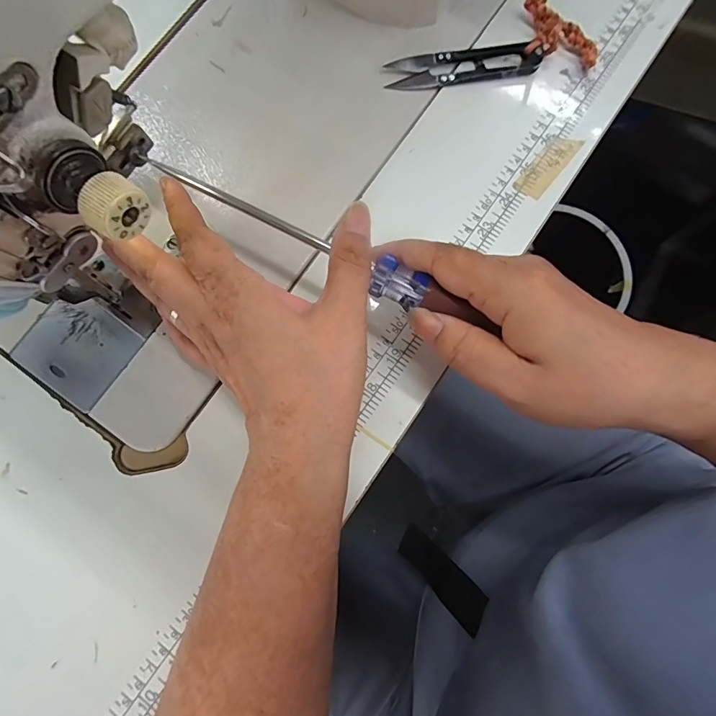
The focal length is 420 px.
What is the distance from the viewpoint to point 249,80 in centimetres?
29.1

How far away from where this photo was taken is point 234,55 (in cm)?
29.2

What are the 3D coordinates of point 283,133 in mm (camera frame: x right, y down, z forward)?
(-52, -155, 291)

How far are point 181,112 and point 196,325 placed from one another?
7.01 inches

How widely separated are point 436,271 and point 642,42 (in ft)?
0.811

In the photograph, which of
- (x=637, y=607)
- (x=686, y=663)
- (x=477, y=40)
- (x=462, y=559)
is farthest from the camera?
(x=462, y=559)

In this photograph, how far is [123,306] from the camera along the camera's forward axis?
10.29 inches

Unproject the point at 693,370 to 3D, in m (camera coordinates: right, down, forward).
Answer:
(0.149, 0.006, 0.188)

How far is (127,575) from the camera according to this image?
233 mm

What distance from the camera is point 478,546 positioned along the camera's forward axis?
0.366 meters

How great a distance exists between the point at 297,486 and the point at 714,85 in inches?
37.94

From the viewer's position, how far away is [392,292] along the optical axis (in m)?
0.217

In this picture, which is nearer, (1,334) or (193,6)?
(1,334)

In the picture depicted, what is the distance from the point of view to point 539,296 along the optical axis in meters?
0.177

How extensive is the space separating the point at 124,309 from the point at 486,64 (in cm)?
28.5

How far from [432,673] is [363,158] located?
0.396m

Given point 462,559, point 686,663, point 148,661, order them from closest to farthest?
point 686,663 < point 148,661 < point 462,559

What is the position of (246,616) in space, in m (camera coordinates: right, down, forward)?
(-0.045, 0.104, 0.170)

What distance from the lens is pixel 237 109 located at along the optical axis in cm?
29.2

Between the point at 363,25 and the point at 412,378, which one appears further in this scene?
the point at 363,25

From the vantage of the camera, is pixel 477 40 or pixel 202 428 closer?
pixel 202 428

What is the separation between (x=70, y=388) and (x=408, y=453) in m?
0.322

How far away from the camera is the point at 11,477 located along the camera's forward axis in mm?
245
